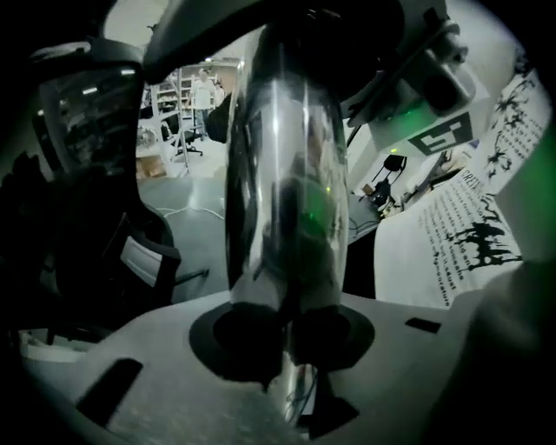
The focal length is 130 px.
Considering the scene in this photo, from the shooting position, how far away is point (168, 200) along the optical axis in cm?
111.5

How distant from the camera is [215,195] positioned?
1.303 meters

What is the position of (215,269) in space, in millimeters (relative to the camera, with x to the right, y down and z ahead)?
(-452, 348, 861)

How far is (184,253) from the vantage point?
0.864 meters

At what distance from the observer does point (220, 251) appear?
3.139 feet

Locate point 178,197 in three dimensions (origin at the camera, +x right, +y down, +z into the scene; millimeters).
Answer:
(-1034, -249, 1166)

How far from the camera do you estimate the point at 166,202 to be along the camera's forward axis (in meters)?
1.093

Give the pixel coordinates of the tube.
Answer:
(287, 191)

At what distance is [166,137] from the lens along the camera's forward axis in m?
1.238

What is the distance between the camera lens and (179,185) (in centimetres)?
127.2

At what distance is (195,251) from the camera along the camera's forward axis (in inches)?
35.44

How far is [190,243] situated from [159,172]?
1.294 metres
